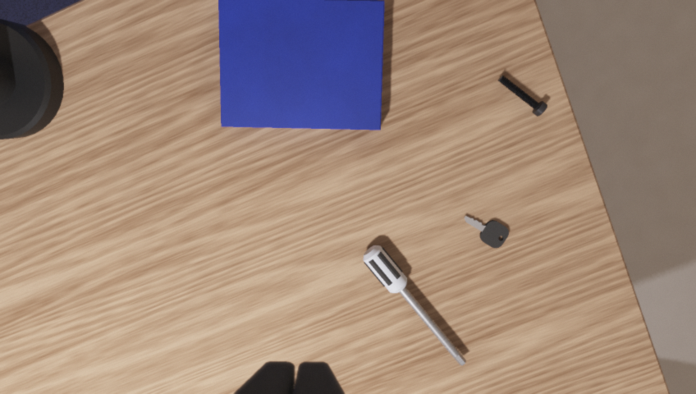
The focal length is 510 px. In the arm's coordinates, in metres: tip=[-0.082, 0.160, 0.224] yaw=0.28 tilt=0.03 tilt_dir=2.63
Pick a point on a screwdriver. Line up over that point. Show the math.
Screwdriver: at (398, 284)
Spot straight below the gripper: (341, 177)
Offset right in the image ~ 0.046 m
Offset up in the image ~ -0.082 m
Image right, in the arm's axes = (cos(yaw), sin(yaw)) = (cos(0.28), sin(0.28)) = (0.961, 0.276)
Image up, in the arm's axes = (-sin(yaw), cos(yaw)) = (-0.276, 0.961)
Move = offset right * image right + offset up * image up = 0.046 * (0.961, 0.276) + (-0.082) * (-0.276, 0.961) = (0.067, -0.066) m
Target = tip + move = (-0.082, 0.160) + (0.067, -0.066) = (-0.015, 0.094) m
Length of the move = sqrt(0.067**2 + (-0.066)**2) = 0.094 m
Lined up before the move (within 0.02 m)? 0.094 >= 0.02, so no
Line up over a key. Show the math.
Key: at (490, 231)
Spot straight below the gripper: (341, 177)
Offset right in the image ~ 0.120 m
Offset up in the image ~ -0.042 m
Image right, in the arm's axes = (cos(yaw), sin(yaw)) = (cos(0.28), sin(0.28)) = (0.961, 0.276)
Image up, in the arm's axes = (-sin(yaw), cos(yaw)) = (-0.276, 0.961)
Move = offset right * image right + offset up * image up = 0.120 * (0.961, 0.276) + (-0.042) * (-0.276, 0.961) = (0.127, -0.007) m
Target = tip + move = (-0.082, 0.160) + (0.127, -0.007) = (0.045, 0.153) m
Length of the move = sqrt(0.127**2 + (-0.007)**2) = 0.127 m
Lined up before the move (within 0.02 m)? 0.127 >= 0.02, so no
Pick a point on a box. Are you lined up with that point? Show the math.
Box: at (301, 63)
Spot straight below the gripper: (341, 177)
Offset right in the image ~ -0.029 m
Offset up in the image ~ 0.086 m
Image right, in the arm's axes = (cos(yaw), sin(yaw)) = (cos(0.28), sin(0.28)) = (0.961, 0.276)
Image up, in the arm's axes = (-sin(yaw), cos(yaw)) = (-0.276, 0.961)
Move = offset right * image right + offset up * image up = -0.029 * (0.961, 0.276) + 0.086 * (-0.276, 0.961) = (-0.052, 0.075) m
Target = tip + move = (-0.082, 0.160) + (-0.052, 0.075) = (-0.134, 0.235) m
Length of the move = sqrt((-0.052)**2 + 0.075**2) = 0.091 m
Lined up (within 0.02 m)? 0.091 >= 0.02, so no
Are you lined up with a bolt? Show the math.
Bolt: at (524, 96)
Spot straight below the gripper: (341, 177)
Offset right in the image ~ 0.138 m
Offset up in the image ~ 0.065 m
Image right, in the arm's axes = (cos(yaw), sin(yaw)) = (cos(0.28), sin(0.28)) = (0.961, 0.276)
Image up, in the arm's axes = (-sin(yaw), cos(yaw)) = (-0.276, 0.961)
Move = offset right * image right + offset up * image up = 0.138 * (0.961, 0.276) + 0.065 * (-0.276, 0.961) = (0.115, 0.101) m
Target = tip + move = (-0.082, 0.160) + (0.115, 0.101) = (0.033, 0.261) m
Length of the move = sqrt(0.115**2 + 0.101**2) = 0.153 m
Lined up (within 0.02 m)? 0.153 >= 0.02, so no
